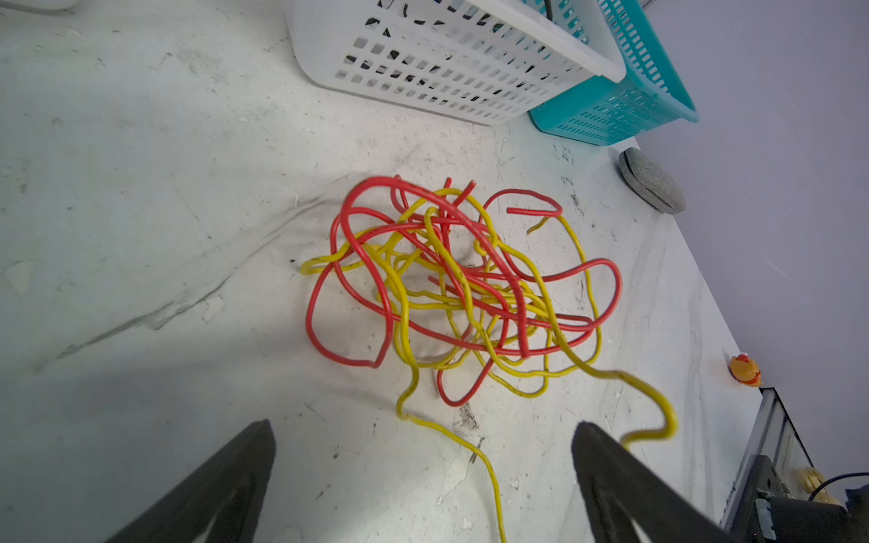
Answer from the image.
Question: To approach the teal basket at x=602, y=111, should a gripper at the image's centre head right or left in the picture?
Answer: Right.

Question: In standard image coordinates, is the x value of the teal basket at x=602, y=111 greater than half the image width?
Answer: Yes.

